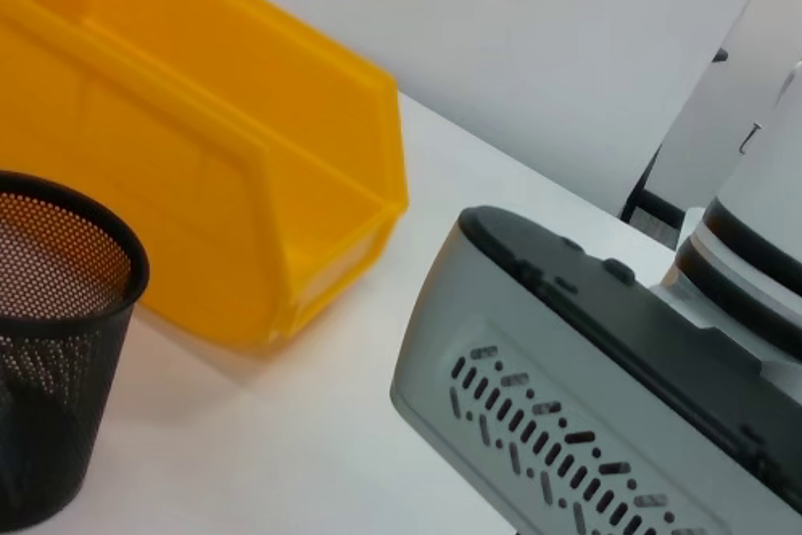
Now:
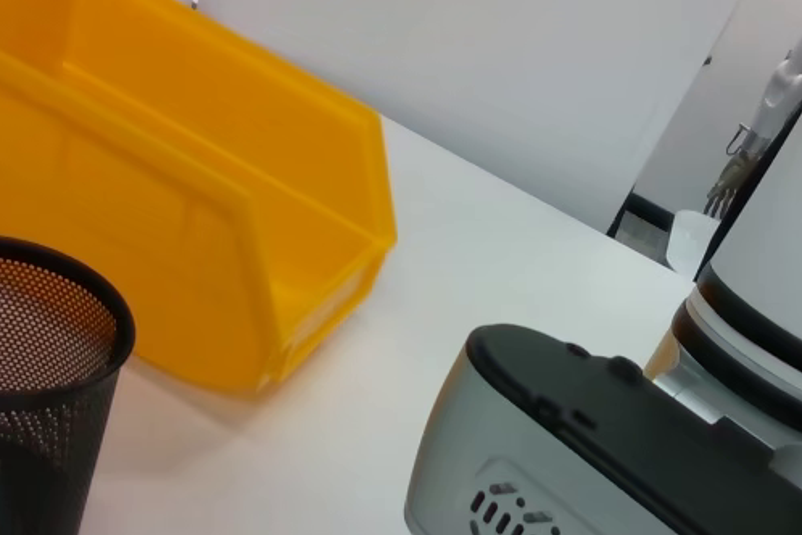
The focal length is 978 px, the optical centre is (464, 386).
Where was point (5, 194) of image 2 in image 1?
[24, 142]
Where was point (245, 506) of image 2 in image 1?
[251, 458]
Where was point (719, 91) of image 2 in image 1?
[733, 90]
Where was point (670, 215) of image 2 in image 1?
[681, 212]
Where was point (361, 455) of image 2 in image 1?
[366, 415]
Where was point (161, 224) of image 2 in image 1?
[177, 175]
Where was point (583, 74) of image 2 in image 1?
[599, 56]
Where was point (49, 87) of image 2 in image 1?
[71, 35]
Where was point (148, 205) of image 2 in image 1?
[165, 155]
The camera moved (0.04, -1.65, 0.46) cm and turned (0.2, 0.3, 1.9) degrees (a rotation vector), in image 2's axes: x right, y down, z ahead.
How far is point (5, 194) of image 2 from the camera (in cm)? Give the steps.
Match in image 1: (24, 142)
Lens distortion: small
Without the rotation = (24, 142) rotated by (-0.2, -0.3, -1.9) degrees = (10, 160)
Disparity in y = 160 − 194 = -34 px
Pixels from centre = 160 − 386 = -226 px
Depth = (focal length × move down − pixels from centre × move ahead) ÷ disparity = (978 × (-1.65) − (-226) × 0.46) ÷ (-34) = (-1613.7 − (-103.96)) ÷ (-34) = -1509.74 ÷ (-34) = 44.4 cm
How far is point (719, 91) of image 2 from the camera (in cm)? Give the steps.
Match in image 1: (733, 90)
Lens distortion: small
Without the rotation = (733, 90) rotated by (-0.2, -0.3, -1.9) degrees = (717, 85)
Disparity in y = 85 − 91 = -6 px, too small to triangulate
Estimated depth ≈ 258.5 cm
